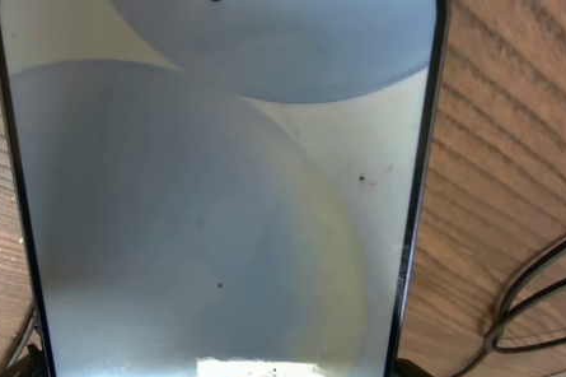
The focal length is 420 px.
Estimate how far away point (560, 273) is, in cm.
21.5
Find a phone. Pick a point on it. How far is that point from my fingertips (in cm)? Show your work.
Where the fingertips would meet: pixel (222, 376), depth ≈ 9.5 cm
Phone: pixel (218, 120), depth ≈ 7.2 cm
Forward = object depth − fingertip depth = 7.2 − 9.5 = -2.3 cm
Right of the fingertips ≈ 0.0 cm
Down from the fingertips ≈ -5.3 cm
Total distance = √(forward² + right² + down²) = √((-2.3)² + 0.0² + (-5.3)²) = 5.8 cm
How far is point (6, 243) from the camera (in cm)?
14.3
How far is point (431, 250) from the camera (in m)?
0.180
